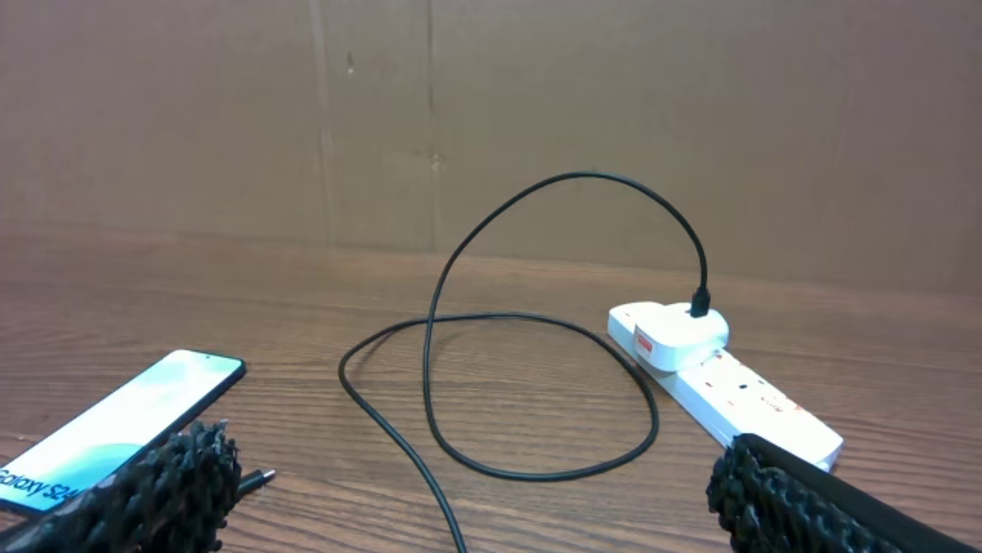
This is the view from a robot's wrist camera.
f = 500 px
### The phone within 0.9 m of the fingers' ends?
Yes

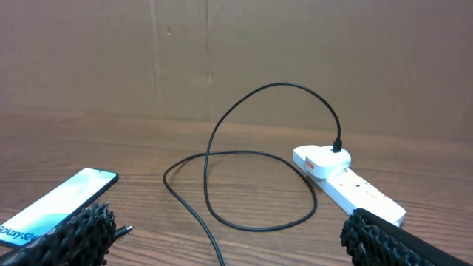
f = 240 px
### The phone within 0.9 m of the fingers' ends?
Yes

